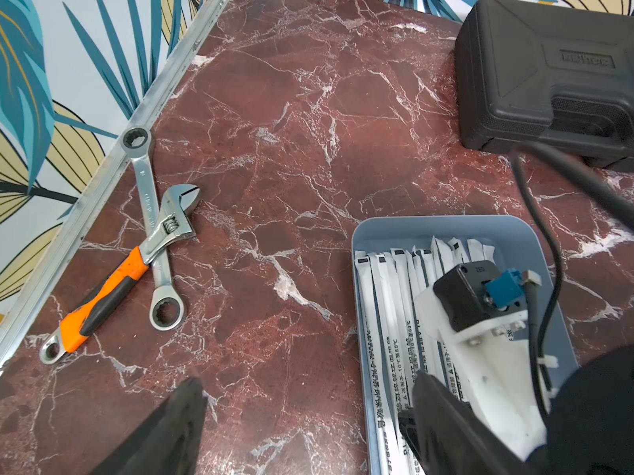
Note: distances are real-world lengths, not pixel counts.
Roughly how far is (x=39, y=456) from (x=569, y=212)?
1.923ft

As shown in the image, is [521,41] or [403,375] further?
[521,41]

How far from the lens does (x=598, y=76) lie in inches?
12.24

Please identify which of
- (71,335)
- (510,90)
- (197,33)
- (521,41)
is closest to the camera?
(71,335)

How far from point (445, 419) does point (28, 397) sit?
34.6 cm

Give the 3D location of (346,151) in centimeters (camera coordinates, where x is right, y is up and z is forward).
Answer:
(3.7, 10.2, 33.7)

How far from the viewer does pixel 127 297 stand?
265mm

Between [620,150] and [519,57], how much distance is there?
150 mm

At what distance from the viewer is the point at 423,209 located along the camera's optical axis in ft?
1.045

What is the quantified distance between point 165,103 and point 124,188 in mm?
122

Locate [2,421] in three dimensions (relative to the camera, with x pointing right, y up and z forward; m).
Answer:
(-0.276, -0.151, 0.225)

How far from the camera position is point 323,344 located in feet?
0.867

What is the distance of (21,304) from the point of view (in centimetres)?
28.0

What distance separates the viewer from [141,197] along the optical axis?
0.292 meters

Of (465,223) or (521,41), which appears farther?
(521,41)

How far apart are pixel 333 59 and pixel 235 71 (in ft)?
0.462

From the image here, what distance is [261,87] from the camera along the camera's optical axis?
0.361m

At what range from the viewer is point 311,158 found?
0.331m

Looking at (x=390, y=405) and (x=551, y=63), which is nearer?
(x=390, y=405)

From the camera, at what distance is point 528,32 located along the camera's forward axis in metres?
0.327

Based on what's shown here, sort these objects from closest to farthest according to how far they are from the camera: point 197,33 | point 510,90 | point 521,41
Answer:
1. point 510,90
2. point 521,41
3. point 197,33

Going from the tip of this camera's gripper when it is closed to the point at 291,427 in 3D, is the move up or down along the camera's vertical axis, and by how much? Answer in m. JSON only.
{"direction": "down", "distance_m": 0.111}

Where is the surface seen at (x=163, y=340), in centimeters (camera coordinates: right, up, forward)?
(-14.9, -9.4, 25.5)

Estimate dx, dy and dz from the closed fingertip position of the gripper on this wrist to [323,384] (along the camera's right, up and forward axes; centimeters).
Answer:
(0.8, -8.1, 15.8)

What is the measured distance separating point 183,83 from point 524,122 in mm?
417

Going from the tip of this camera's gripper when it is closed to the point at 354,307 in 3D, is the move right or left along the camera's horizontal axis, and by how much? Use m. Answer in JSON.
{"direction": "right", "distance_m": 0.038}

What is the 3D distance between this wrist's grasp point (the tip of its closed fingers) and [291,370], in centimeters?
17.5
